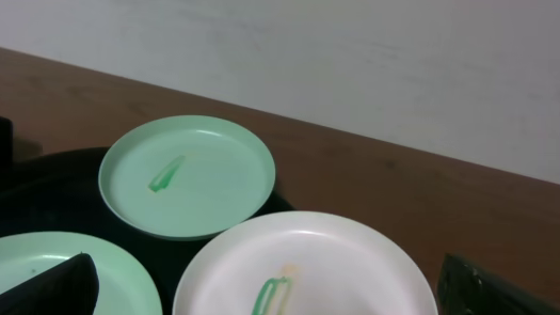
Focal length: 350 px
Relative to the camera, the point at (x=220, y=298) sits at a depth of 0.271 m.
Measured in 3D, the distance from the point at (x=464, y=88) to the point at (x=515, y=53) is 0.077 m.
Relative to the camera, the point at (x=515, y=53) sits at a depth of 0.515 m.
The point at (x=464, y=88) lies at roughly 0.550 m from the camera.
